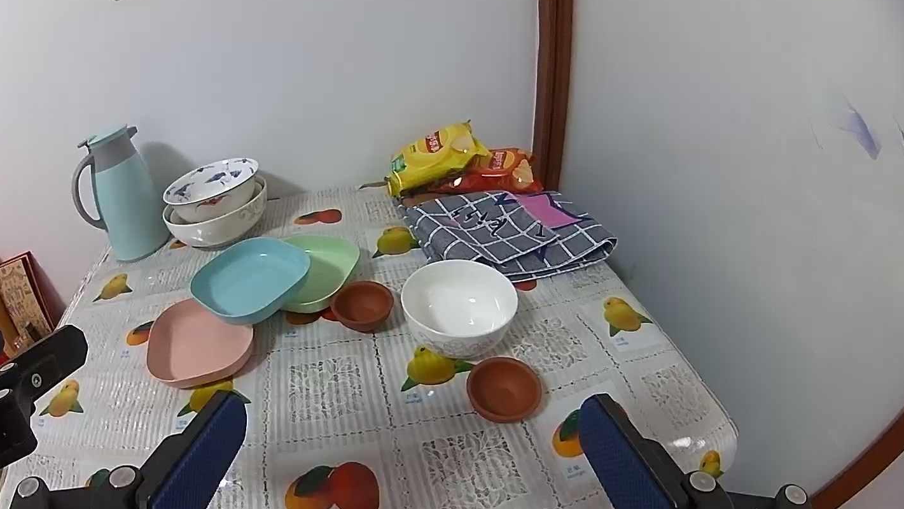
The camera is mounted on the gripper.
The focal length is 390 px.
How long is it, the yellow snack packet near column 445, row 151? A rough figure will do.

Roughly 17 centimeters at its longest.

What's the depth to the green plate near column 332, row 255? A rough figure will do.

Somewhere near 56 centimeters.

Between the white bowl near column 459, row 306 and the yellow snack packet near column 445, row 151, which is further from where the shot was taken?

The yellow snack packet lies farther out.

